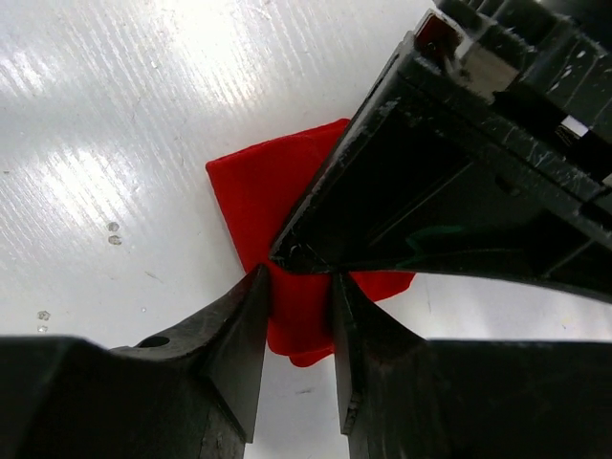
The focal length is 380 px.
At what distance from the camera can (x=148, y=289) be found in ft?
0.496

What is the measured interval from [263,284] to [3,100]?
0.114 m

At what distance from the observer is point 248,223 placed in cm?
14.1

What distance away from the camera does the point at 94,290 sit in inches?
5.75

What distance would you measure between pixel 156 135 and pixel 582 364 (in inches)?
5.90

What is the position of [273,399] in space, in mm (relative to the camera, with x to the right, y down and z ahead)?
(-19, 78, 170)

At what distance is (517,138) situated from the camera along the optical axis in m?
0.071

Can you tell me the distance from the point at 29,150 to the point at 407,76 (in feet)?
0.453

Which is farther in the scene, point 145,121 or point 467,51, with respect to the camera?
point 145,121

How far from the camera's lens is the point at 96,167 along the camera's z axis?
14.2cm

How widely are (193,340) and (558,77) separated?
8.3cm

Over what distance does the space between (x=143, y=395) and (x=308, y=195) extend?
7.4 cm

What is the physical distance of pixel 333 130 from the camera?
0.452 feet

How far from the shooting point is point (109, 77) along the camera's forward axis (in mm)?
140

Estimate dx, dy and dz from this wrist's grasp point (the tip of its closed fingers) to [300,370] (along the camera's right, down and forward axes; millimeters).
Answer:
(-1, 47, 23)

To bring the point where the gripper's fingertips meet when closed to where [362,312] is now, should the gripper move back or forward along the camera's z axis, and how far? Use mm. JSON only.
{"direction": "back", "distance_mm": 55}

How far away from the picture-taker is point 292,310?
0.144 metres

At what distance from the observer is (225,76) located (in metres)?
0.150

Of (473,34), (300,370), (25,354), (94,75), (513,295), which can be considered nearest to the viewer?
(25,354)

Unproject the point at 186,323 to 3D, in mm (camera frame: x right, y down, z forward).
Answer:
(-30, 22, 87)

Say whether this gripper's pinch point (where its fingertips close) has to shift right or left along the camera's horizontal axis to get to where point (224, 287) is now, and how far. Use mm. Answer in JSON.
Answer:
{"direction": "left", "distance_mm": 33}

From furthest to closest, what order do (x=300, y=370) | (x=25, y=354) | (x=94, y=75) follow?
(x=300, y=370)
(x=94, y=75)
(x=25, y=354)

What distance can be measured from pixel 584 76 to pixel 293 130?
0.367ft

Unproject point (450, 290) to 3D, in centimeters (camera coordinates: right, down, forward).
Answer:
(6.9, 3.2, 18.9)

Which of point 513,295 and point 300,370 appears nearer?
point 300,370

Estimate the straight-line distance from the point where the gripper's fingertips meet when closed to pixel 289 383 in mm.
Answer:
58

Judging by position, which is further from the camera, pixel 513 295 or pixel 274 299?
pixel 513 295
